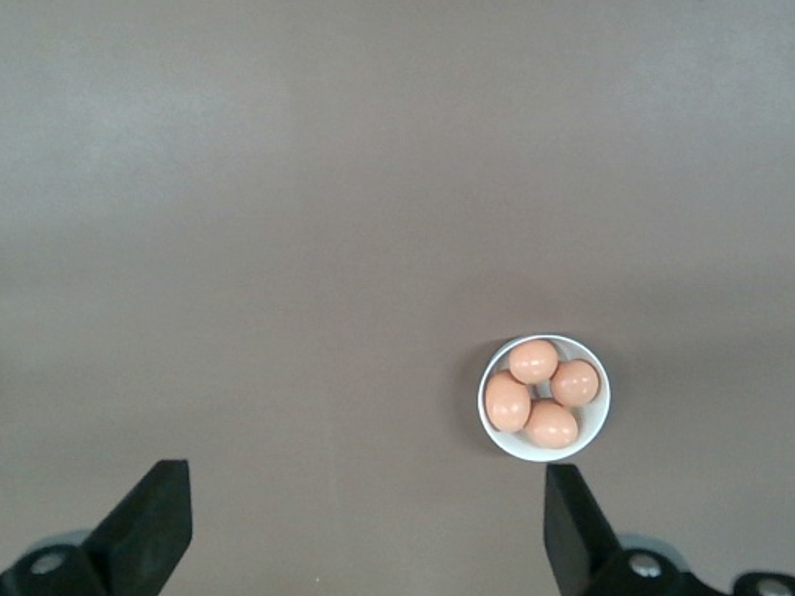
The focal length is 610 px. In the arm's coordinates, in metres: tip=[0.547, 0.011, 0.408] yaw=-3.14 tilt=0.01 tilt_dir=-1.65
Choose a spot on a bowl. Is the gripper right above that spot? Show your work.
Bowl: at (544, 398)
Where the gripper would land: (396, 276)
Gap right in the picture ≈ 0.133 m
Gap up in the picture ≈ -0.110 m
Picture right, in the arm's axes = (cos(yaw), sin(yaw)) = (cos(-3.14), sin(-3.14)) = (-1.000, -0.002)
Picture up, in the arm's axes = (-sin(yaw), cos(yaw)) = (0.002, -1.000)
Move = gap right × picture right + gap up × picture up = 0.133 × (-1.000, -0.002) + (-0.110) × (0.002, -1.000) = (-0.133, 0.110) m
Goal = tip + move = (0.547, 0.011) + (-0.133, 0.110) = (0.414, 0.121) m
Distance to move = √((-0.133)² + 0.110²) = 0.173 m
Lined up (within 0.02 m)? 0.173 ≥ 0.02, so no
